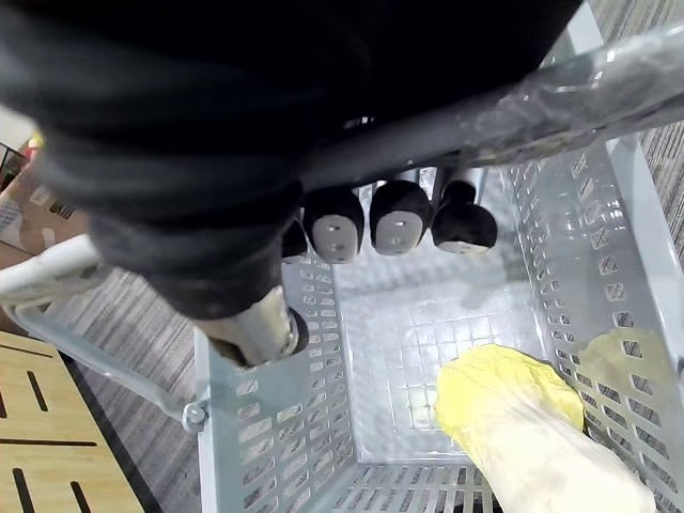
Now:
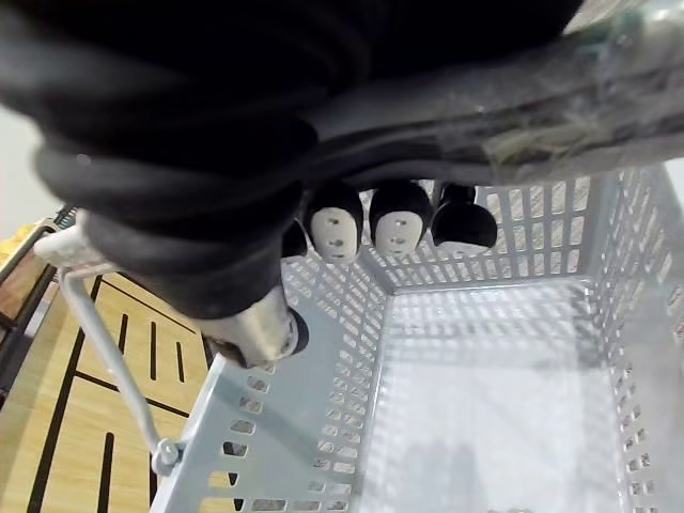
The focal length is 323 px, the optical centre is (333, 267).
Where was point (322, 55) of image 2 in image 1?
on the gripper
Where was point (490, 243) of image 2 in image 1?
on the gripper
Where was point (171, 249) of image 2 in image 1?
on the gripper
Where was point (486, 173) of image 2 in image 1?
on the gripper
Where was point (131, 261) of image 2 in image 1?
on the gripper
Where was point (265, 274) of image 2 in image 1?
on the gripper
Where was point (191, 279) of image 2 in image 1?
on the gripper
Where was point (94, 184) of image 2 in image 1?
on the gripper
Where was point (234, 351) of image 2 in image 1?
on the gripper
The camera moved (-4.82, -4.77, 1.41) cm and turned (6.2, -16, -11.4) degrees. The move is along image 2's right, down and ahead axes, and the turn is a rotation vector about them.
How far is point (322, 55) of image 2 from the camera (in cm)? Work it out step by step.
In image 1: it moves with the camera, so can't triangulate
Estimated depth ≈ 5.2 cm
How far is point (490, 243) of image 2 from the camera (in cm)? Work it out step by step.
In image 1: it moves with the camera, so can't triangulate
Estimated depth ≈ 11.3 cm
